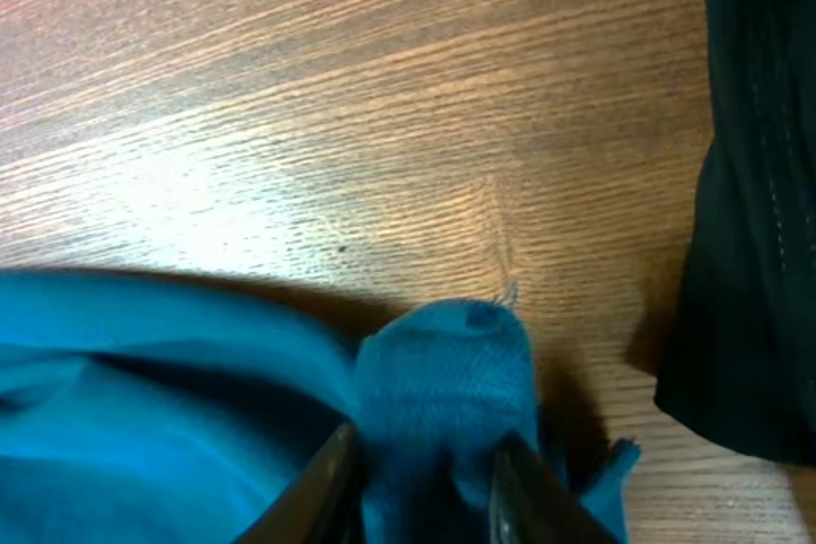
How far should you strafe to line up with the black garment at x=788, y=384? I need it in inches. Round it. right by 3
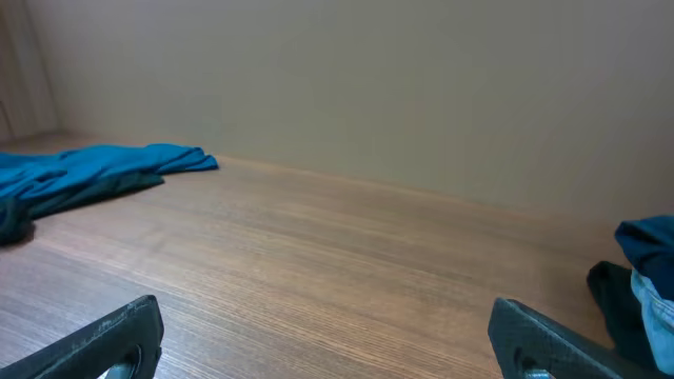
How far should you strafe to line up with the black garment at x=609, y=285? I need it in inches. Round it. right by 12
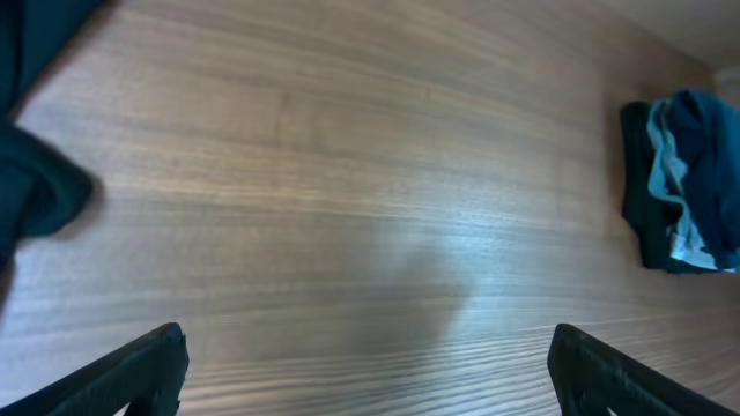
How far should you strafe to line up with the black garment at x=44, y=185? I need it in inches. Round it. left by 7
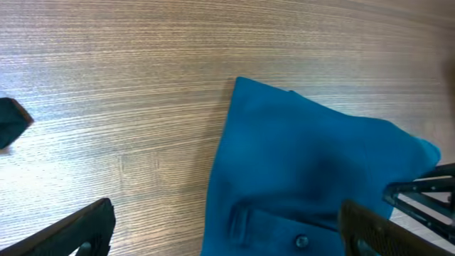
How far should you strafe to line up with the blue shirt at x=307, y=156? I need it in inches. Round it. right by 4
